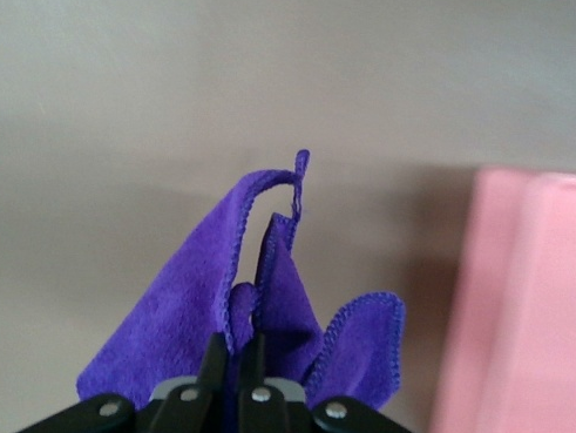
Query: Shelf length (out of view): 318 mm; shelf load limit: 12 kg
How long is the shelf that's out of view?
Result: The shelf is 318 mm long.
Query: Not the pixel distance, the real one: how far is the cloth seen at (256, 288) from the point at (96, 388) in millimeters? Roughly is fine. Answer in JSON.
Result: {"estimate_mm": 75}
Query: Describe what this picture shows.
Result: A black gripper holds a bunched-up purple cloth with stitched edges above a plain greyish surface, with a smooth pink object at the right edge.
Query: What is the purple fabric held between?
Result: The black gripper's fingers.
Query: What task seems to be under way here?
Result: The gripper seems to be picking up or moving a cloth.
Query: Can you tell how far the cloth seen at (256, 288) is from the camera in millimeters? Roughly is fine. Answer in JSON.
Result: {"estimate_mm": 181}
